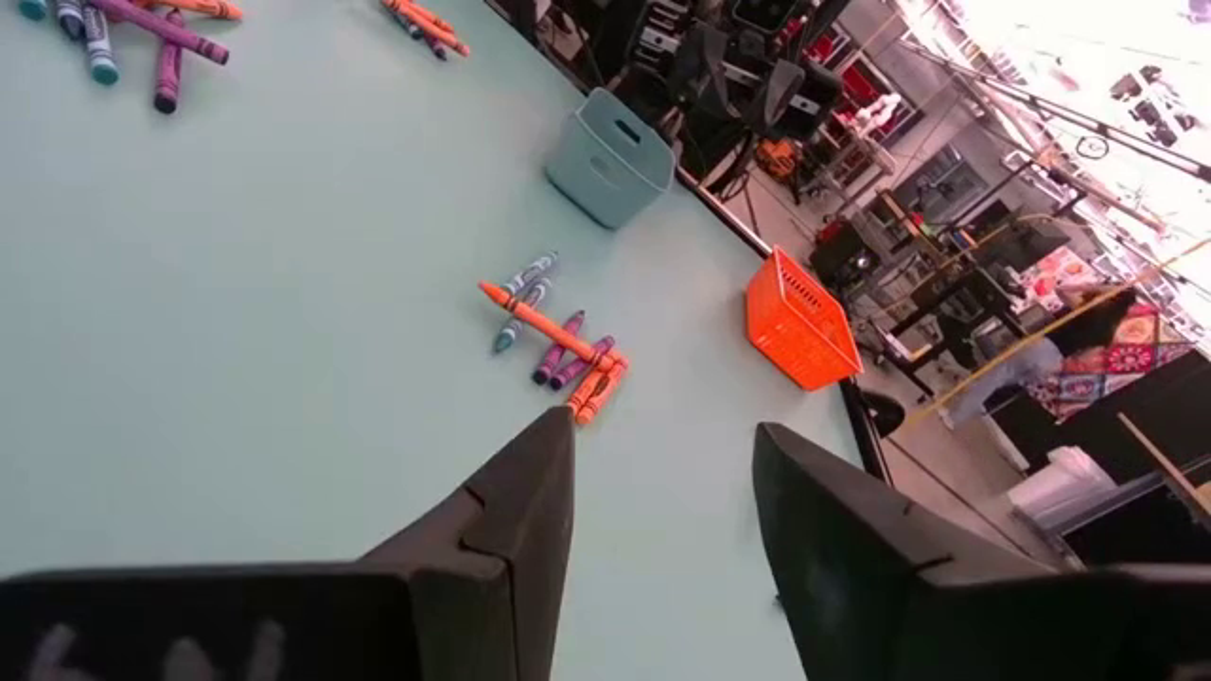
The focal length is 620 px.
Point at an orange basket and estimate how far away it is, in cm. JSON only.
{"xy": [801, 333], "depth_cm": 58.5}
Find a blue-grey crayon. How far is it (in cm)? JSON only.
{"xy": [536, 292], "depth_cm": 37.9}
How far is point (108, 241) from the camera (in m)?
0.21
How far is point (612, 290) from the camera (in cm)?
46.1
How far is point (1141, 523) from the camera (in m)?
3.76
